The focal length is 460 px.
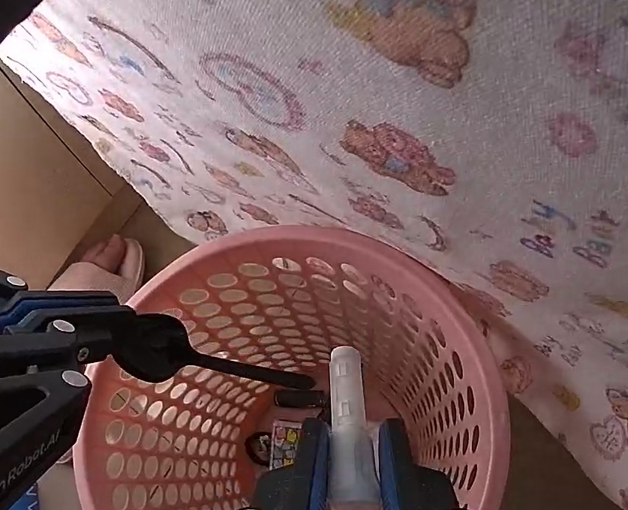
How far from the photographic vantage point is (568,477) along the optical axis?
0.333m

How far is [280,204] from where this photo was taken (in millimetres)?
260

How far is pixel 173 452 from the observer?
1.026 feet

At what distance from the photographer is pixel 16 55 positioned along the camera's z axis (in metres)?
0.211

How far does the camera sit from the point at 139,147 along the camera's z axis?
27.9 cm

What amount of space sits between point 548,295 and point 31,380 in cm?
16.0

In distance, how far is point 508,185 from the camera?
3.69 inches

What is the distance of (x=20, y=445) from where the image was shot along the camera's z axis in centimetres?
7.0

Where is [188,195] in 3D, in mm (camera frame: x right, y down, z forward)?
(-97, -48, 349)

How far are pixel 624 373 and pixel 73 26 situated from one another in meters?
0.266

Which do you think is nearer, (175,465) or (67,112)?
(67,112)

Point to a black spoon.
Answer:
(241, 369)

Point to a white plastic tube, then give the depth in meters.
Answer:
(343, 379), 0.122 meters

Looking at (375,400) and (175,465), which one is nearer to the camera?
(175,465)

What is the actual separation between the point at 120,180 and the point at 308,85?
48.1 centimetres

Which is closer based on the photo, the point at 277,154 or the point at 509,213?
the point at 509,213

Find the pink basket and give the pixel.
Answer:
(279, 240)

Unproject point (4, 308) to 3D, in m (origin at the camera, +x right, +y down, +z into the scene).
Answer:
(-0.096, 0.013, 0.119)

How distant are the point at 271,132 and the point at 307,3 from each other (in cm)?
7.7

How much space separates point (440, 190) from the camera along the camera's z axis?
0.384 ft
